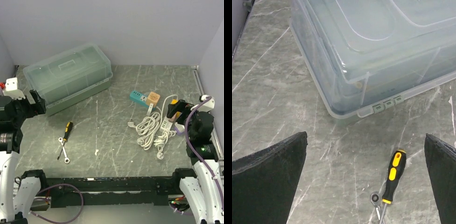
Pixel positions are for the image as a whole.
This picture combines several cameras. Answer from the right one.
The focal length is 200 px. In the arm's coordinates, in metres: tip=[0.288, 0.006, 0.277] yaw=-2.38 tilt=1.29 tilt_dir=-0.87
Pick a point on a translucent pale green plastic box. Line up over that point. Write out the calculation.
Translucent pale green plastic box: at (400, 42)
Where the gripper would land: (343, 173)
Error right in the picture ~ 0.048 m
Error up in the picture ~ 0.139 m
Picture right, in the arm's axes = (cos(yaw), sin(yaw)) = (cos(-2.38), sin(-2.38)) = (-0.724, -0.690)
Picture up, in the arm's axes = (-sin(yaw), cos(yaw)) = (0.690, -0.724)
Move = error right * picture right + error up * picture up = 0.048 * (-0.724, -0.690) + 0.139 * (0.690, -0.724) = (0.061, -0.134) m
Target = tip + move = (0.288, 0.006) + (0.061, -0.134) = (0.349, -0.128) m
Distance to move = sqrt(0.061**2 + (-0.134)**2) = 0.147 m
Lined up to begin with (within 0.02 m)? 0.147 >= 0.02, so no
